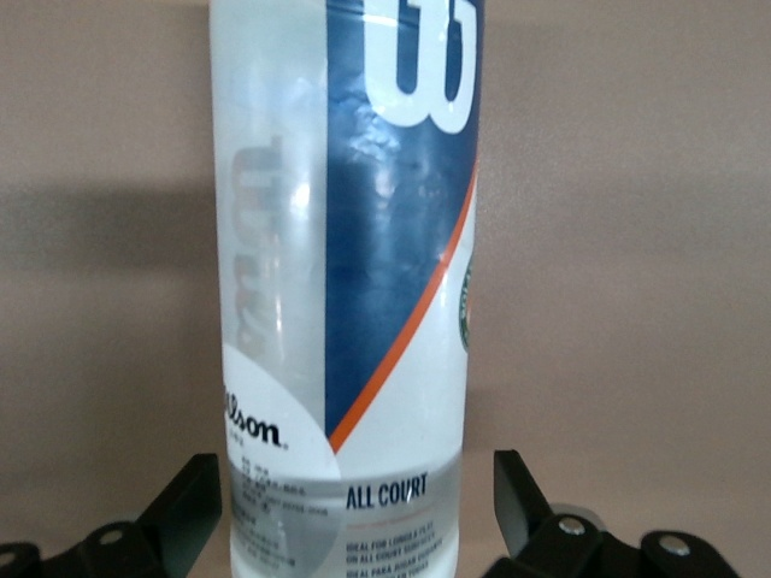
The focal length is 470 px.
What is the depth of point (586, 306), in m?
0.192
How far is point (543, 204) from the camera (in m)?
0.181
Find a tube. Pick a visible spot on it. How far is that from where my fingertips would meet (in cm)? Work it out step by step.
Where the fingertips would meet: pixel (357, 460), depth ≈ 16.4 cm
Tube: pixel (358, 482), depth ≈ 11.5 cm
Forward = object depth − fingertip depth = 11.5 − 16.4 = -4.9 cm
Right of the fingertips ≈ 0.3 cm
Down from the fingertips ≈ -1.2 cm
Straight-line distance = √(forward² + right² + down²) = √((-4.9)² + 0.3² + (-1.2)²) = 5.1 cm
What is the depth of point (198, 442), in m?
0.179
